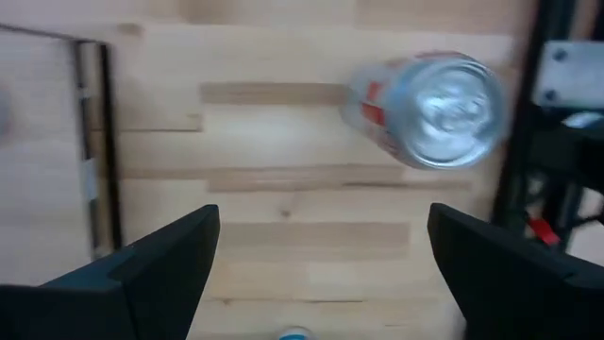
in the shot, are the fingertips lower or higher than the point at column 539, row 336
higher
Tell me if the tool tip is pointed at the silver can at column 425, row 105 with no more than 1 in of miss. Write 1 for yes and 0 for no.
0
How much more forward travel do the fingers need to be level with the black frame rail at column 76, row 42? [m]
0.140
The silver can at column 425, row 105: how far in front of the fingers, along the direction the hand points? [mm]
62
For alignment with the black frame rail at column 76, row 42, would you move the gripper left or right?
left
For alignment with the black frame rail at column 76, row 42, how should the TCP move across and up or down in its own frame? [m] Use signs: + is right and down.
[-0.171, -0.064]
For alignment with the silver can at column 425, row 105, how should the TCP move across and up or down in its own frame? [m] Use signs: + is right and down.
[0.052, -0.032]
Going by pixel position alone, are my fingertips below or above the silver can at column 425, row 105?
below
